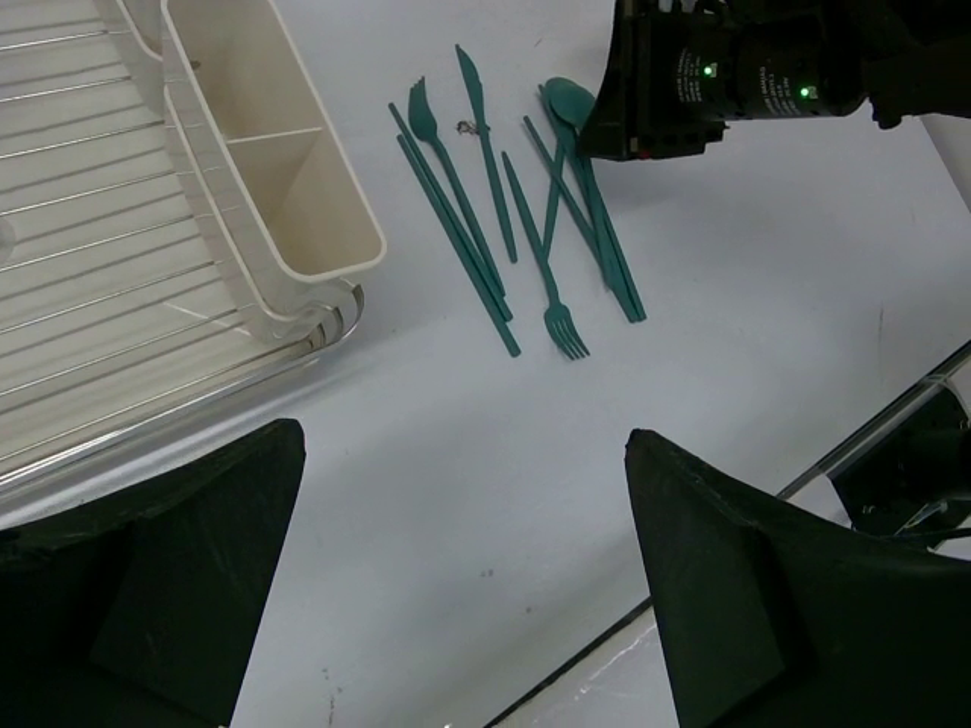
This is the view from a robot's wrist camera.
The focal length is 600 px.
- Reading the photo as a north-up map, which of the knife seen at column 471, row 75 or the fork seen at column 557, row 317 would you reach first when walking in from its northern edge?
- the knife
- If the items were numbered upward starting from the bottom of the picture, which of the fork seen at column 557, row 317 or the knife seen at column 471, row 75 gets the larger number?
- the knife
